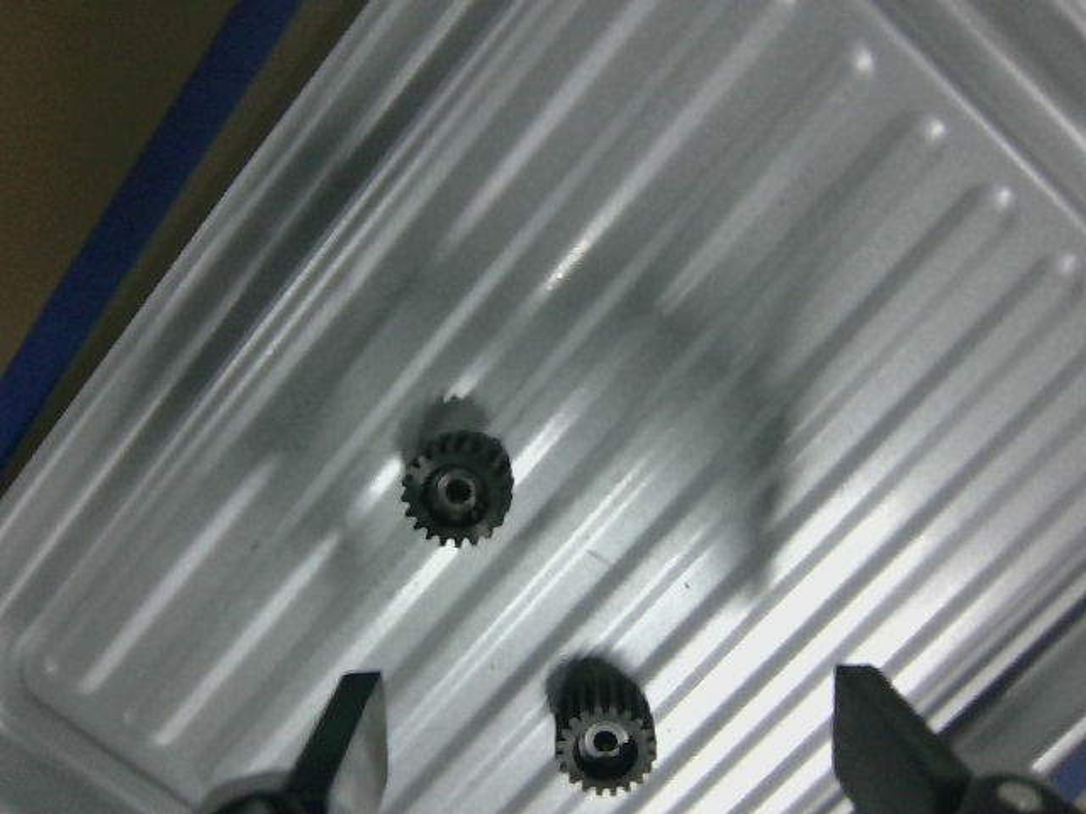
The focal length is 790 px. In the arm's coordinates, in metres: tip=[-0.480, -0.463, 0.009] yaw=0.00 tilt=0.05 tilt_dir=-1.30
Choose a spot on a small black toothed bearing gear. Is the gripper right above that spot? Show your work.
Small black toothed bearing gear: at (459, 482)
Going straight down, the gripper lands at: (602, 675)
Gap right in the image ≈ -0.028 m
Gap up in the image ≈ 0.044 m
Image right, in the arm's axes = (cos(yaw), sin(yaw)) = (cos(0.00), sin(0.00)) = (1.000, 0.000)
Image up, in the arm's axes = (-sin(yaw), cos(yaw)) = (0.000, 1.000)
Move = gap right × image right + gap up × image up = -0.028 × (1.000, 0.000) + 0.044 × (0.000, 1.000) = (-0.028, 0.044) m
Target = tip + move = (-0.480, -0.463) + (-0.028, 0.044) = (-0.508, -0.419) m
Distance to move = √((-0.028)² + 0.044²) = 0.052 m
Lined up (within 0.02 m)? 0.052 ≥ 0.02, so no
